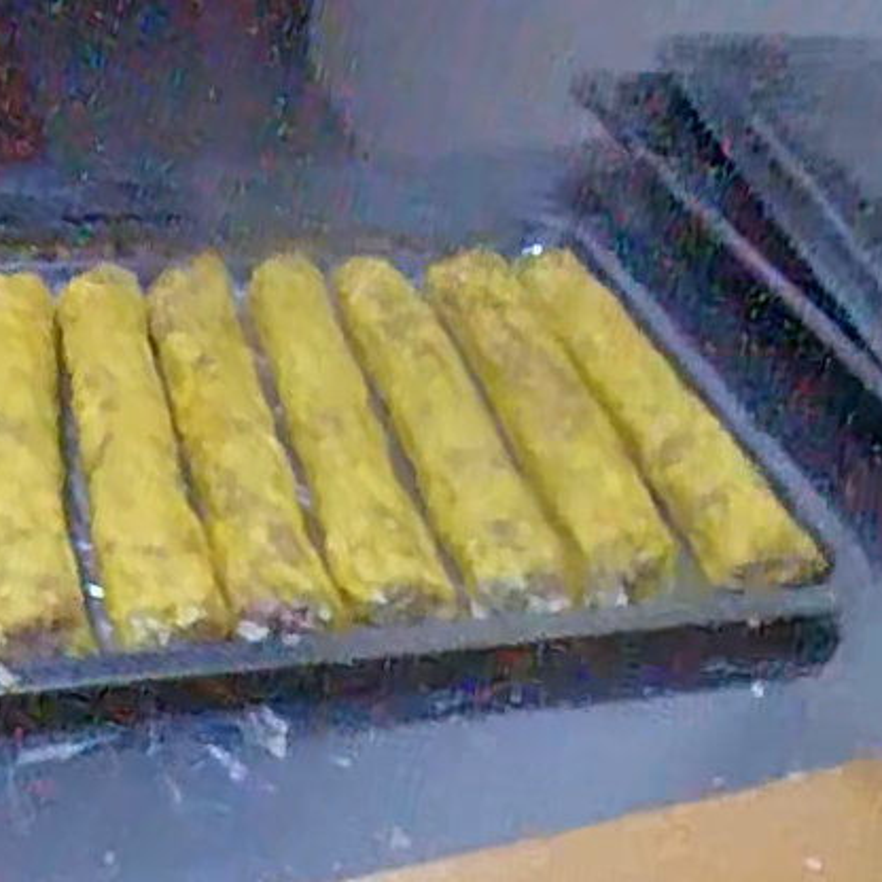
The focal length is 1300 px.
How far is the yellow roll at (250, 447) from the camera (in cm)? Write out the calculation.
Endpoints: (169, 269), (293, 632)
Actual size ≈ 15.2 cm
Apparent size = √((293 - 169)² + (632 - 269)²) = 384 px
Distance = focal length × actual size / apparent size = 1300 × 15.2 / 384 = 51.5 cm
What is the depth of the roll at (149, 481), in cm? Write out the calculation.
Endpoints: (76, 275), (175, 644)
Actual size ≈ 15.0 cm
Apparent size = √((175 - 76)² + (644 - 275)²) = 382 px
Distance = focal length × actual size / apparent size = 1300 × 15.0 / 382 = 51.0 cm
